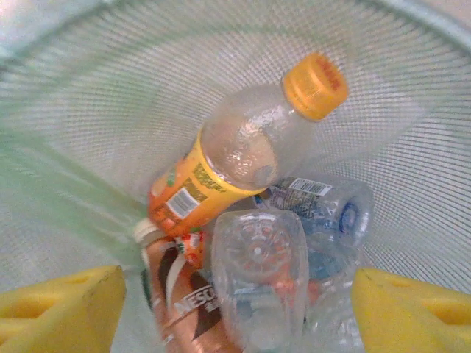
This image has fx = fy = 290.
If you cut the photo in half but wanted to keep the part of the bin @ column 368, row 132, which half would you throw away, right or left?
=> left
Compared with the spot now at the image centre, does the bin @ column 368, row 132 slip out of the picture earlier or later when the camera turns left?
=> earlier
